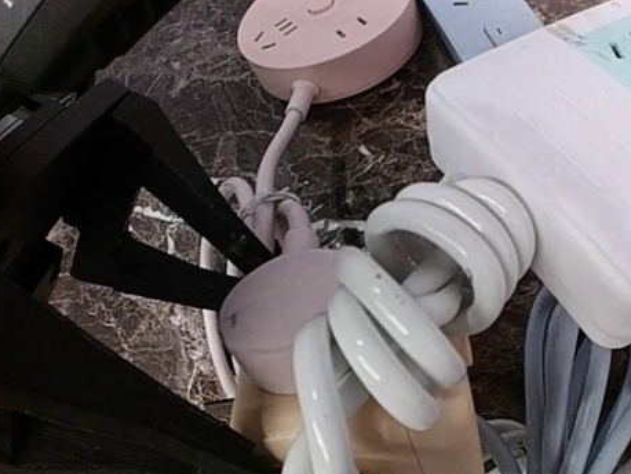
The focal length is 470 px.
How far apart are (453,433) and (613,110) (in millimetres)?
84

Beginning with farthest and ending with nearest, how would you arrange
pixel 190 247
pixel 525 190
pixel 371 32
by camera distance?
pixel 190 247, pixel 371 32, pixel 525 190

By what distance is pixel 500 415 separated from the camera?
0.555 ft

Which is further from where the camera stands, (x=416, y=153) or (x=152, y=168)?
(x=416, y=153)

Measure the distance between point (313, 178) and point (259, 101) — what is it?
0.071 meters

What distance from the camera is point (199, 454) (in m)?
0.088

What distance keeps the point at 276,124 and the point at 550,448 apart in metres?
0.215

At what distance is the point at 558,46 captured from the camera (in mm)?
109

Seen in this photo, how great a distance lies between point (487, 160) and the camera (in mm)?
100

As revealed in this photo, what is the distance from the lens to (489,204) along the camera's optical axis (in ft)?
0.301

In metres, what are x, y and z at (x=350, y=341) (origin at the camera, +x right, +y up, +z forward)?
(0.006, -0.018, 0.078)

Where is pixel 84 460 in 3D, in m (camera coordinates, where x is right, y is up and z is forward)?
(-0.056, -0.052, 0.094)

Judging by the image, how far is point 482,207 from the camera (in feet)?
0.296

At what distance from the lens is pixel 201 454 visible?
8.8 cm

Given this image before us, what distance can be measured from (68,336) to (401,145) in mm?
185

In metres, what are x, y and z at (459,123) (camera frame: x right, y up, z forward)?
(0.033, 0.027, 0.104)

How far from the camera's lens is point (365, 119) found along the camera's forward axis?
0.242 metres

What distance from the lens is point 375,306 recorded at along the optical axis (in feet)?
0.264

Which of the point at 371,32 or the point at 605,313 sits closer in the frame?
the point at 605,313

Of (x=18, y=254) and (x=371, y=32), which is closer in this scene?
(x=18, y=254)

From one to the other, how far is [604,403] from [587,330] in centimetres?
8.9

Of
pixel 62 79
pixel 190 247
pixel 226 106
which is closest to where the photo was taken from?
pixel 62 79
